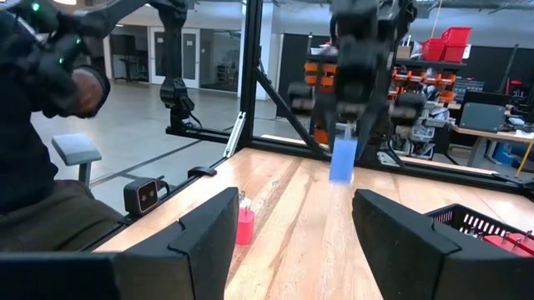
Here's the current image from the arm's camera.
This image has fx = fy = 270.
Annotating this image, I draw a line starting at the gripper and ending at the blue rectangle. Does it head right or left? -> right
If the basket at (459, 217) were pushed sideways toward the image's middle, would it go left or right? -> left
